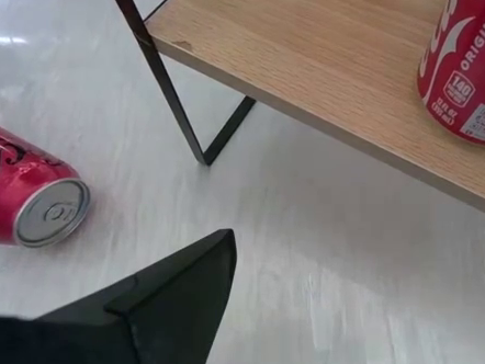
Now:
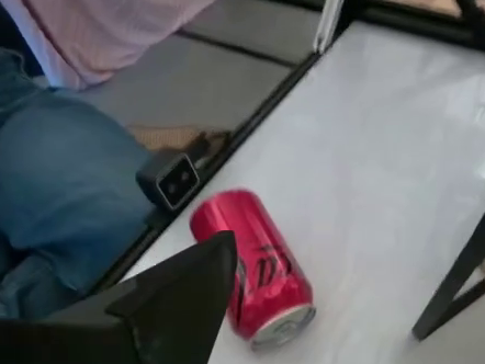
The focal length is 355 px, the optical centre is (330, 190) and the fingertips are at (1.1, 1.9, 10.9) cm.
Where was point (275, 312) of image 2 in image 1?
[23, 201]
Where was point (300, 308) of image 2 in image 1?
[52, 186]
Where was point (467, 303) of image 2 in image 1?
[244, 114]
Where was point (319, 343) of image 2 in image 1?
[116, 212]
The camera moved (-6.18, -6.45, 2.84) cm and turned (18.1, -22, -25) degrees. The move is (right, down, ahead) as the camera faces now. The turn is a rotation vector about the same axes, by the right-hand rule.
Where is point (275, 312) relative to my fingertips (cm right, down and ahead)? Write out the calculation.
Match in image 1: (23, 201)
Lens distortion: small
Corrected for the turn = (23, 201) rotated by (-18.1, 22, 25) degrees = (202, 219)
Shift in y = 219 - 312 = -93 px
Pixels from centre = 219 - 190 = 29 px
Depth = (focal length · move down - pixels from centre · move ahead) / shift = (355 · (-6.45) - 29 · 2.84) / (-93) = (-2289.75 - 82.36) / (-93) = -2372.11 / (-93) = 25.5 cm
Right of the camera = (x - centre x) · depth / focal length = (275 - 330) · 25.5 / 355 = -4.0 cm
Down from the camera = (y - centre y) · depth / focal length = (312 - 190) · 25.5 / 355 = 8.8 cm
Offset = (right, down, depth) - fingertips = (-4.0, 8.8, 25.5) - (1.1, 1.9, 10.9) = (-5.1, 6.9, 14.6) cm
Between the fingers? no
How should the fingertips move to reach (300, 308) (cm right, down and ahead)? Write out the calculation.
Match in image 1: (52, 186)
Lens distortion: small
Corrected for the turn = (52, 186) rotated by (-18.1, 22, 25) degrees = (225, 217)
Shift in y = 217 - 308 = -91 px
Pixels from centre = 217 - 190 = 27 px
Depth = (focal length · move down - pixels from centre · move ahead) / shift = (355 · (-6.45) - 27 · 2.84) / (-91) = (-2289.75 - 76.68) / (-91) = -2366.43 / (-91) = 26.0 cm
Right of the camera = (x - centre x) · depth / focal length = (300 - 330) · 26.0 / 355 = -2.2 cm
Down from the camera = (y - centre y) · depth / focal length = (308 - 190) · 26.0 / 355 = 8.6 cm
Offset = (right, down, depth) - fingertips = (-2.2, 8.6, 26.0) - (1.1, 1.9, 10.9) = (-3.3, 6.7, 15.1) cm
Between the fingers? no
